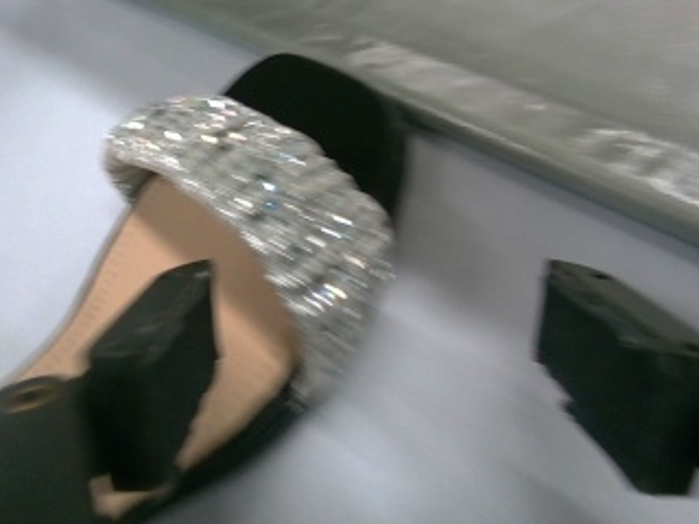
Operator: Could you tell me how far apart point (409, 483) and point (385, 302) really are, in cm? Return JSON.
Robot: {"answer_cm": 4.7}
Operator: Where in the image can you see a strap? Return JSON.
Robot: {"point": [256, 184]}
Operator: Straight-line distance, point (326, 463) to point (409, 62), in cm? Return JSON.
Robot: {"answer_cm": 14.0}
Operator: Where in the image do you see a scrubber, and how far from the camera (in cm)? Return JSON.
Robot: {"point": null, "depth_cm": null}
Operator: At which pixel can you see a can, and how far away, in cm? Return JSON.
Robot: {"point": null, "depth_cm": null}
